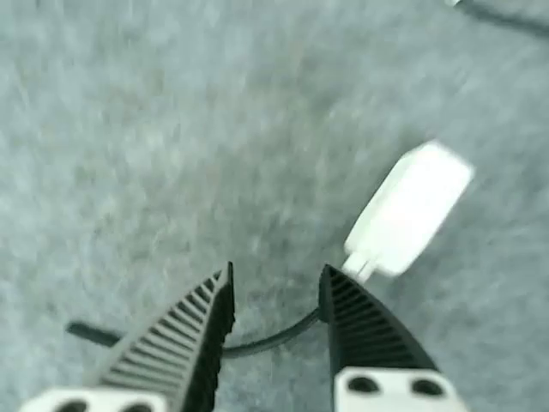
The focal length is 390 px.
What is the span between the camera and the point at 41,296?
16.3cm

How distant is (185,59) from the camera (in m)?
0.180

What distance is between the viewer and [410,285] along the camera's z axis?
0.527 ft

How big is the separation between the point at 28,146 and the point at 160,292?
0.090m

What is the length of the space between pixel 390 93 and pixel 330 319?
0.117 meters

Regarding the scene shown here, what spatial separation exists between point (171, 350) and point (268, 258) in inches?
3.21

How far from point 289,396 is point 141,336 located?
0.087 meters

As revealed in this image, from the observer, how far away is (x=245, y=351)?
0.518 feet

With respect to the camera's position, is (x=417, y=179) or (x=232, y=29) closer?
(x=417, y=179)

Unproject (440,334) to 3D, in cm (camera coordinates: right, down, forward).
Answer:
(6.7, 5.2, 15.7)

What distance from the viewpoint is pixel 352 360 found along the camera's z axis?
0.084m

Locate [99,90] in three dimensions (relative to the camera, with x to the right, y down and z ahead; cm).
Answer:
(-8.0, -5.3, 17.9)

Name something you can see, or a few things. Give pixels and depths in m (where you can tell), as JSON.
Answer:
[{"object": "black cord", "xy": [270, 342]}, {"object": "white socket block", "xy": [411, 210], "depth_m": 0.145}]

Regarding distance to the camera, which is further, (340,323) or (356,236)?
(356,236)

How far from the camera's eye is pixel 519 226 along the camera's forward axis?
164 millimetres

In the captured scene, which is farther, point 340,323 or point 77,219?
point 77,219

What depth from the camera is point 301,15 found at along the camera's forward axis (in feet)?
0.599

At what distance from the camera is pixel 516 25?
0.179 meters
